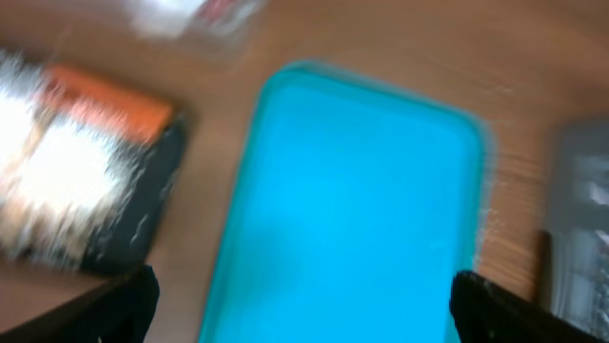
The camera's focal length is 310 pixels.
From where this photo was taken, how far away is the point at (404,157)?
39.9 centimeters

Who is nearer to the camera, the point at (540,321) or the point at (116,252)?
the point at (540,321)

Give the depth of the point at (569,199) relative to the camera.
39.5 centimeters

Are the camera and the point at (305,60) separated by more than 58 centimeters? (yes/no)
no

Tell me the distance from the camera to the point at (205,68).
36.4 centimeters

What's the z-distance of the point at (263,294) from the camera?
34.4 centimeters

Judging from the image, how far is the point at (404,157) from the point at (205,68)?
27.0 centimeters

